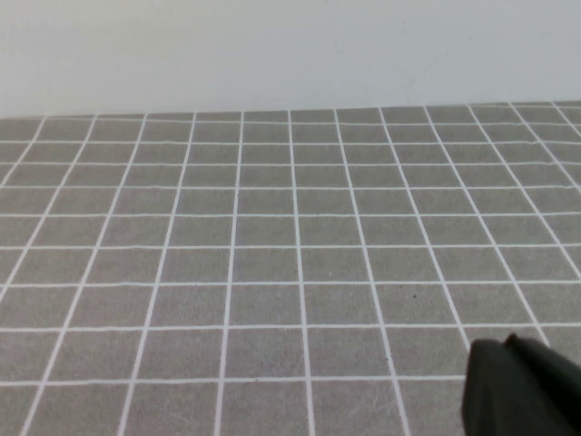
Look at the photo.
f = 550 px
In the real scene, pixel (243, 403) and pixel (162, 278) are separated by 11.4 cm, point to point.
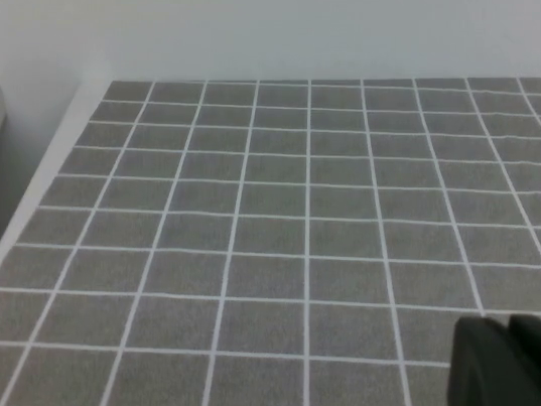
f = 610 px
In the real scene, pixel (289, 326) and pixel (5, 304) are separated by 16.5 cm, point to point.
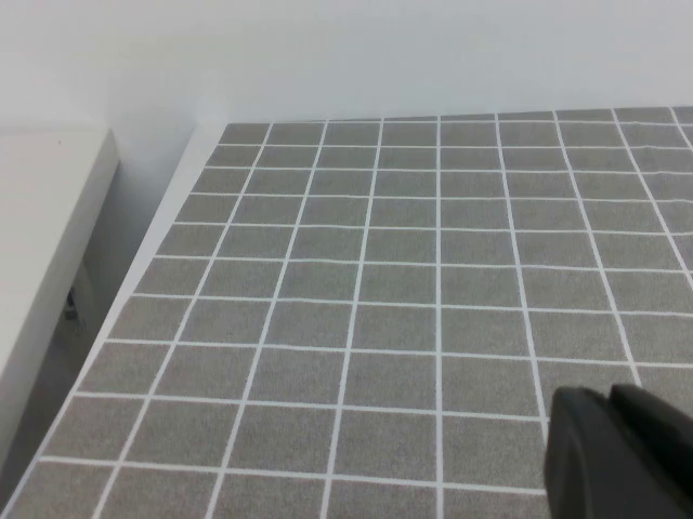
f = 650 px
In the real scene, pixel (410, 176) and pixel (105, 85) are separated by 27.8 cm, point to point.
